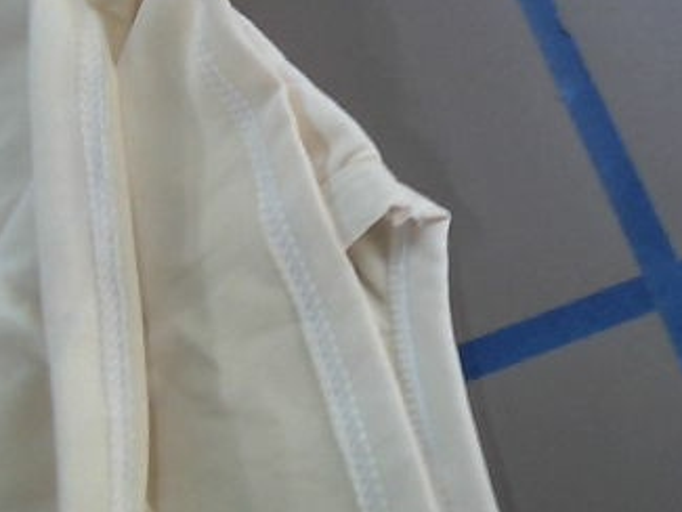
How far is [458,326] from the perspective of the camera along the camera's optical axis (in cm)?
25.1

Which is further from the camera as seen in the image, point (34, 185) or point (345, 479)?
point (34, 185)

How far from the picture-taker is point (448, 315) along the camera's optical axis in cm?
25.0

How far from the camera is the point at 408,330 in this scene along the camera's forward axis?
25.3 centimetres

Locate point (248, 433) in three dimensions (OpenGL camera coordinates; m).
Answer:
(-0.024, -0.046, -0.261)

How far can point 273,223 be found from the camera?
0.904 feet

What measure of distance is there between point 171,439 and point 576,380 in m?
0.111

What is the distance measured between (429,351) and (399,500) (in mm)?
37

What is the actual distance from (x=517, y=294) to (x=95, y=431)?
11.4cm

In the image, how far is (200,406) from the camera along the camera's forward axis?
0.271 metres

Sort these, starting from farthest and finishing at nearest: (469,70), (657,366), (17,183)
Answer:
(17,183) > (469,70) > (657,366)

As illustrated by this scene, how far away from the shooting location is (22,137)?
314 millimetres

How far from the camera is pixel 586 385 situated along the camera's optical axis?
9.17 inches

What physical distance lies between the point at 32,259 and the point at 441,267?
123 mm

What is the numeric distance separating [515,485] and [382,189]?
0.085 metres

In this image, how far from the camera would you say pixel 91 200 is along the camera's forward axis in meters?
0.289

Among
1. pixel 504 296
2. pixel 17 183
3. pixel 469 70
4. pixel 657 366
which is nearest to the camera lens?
pixel 657 366

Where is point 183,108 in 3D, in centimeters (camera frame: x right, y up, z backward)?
(-4.7, 4.4, -29.6)

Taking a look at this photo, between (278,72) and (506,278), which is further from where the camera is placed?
(278,72)

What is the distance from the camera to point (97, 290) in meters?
0.279

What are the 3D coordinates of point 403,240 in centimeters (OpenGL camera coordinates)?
(1.7, 0.4, -26.3)

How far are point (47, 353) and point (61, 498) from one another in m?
0.044

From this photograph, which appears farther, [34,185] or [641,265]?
[34,185]
